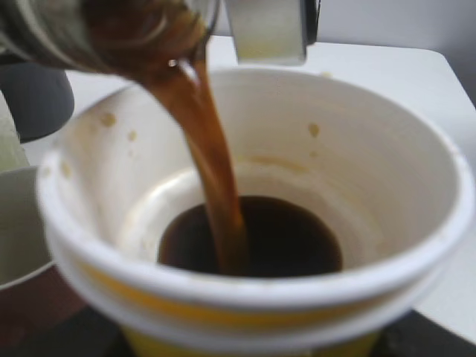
the cup at pixel (37,300) lateral position vs fingertips ... left: 3.0 inches
fingertips to the cup at pixel (37,300) along approach axis ... 0.4 inches
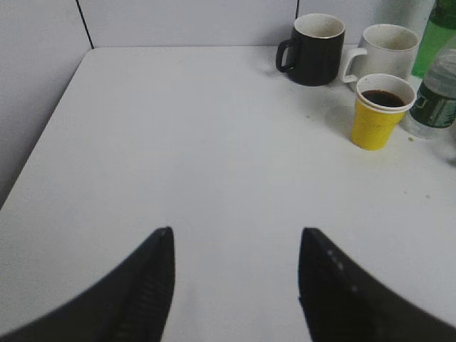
the cup at pixel (375,119) lateral position vs fingertips ... right: 7.2 inches
fingertips to the cup at pixel (375,119) along approach axis ... 13.2 inches
